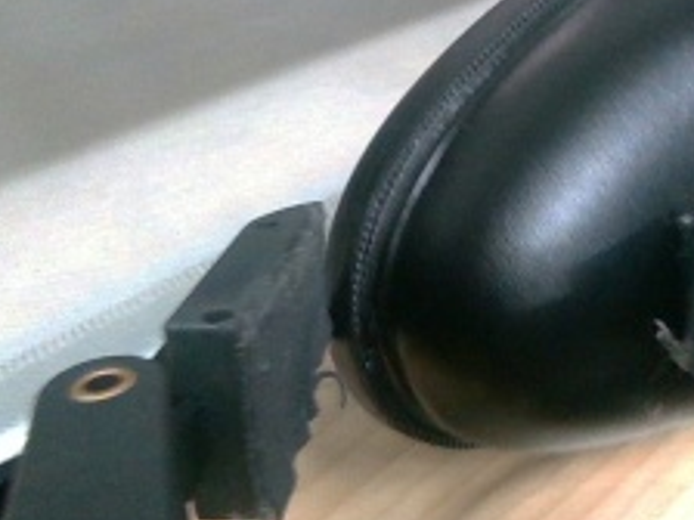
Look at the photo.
Q1. Check: the surface at (261, 286) nearer than 20 cm to camera? True or false?
A1. True

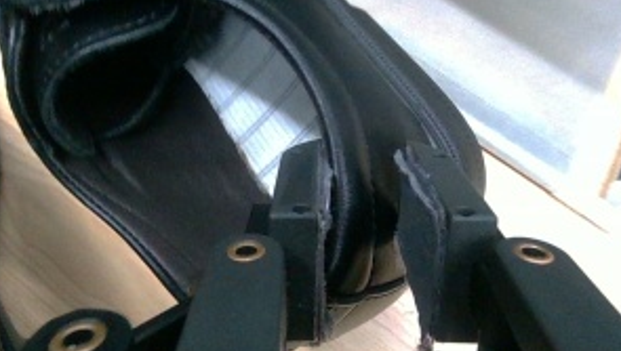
Q2. Check: the surface at (287, 194) nearer than 21 cm to camera? True or false?
A2. True

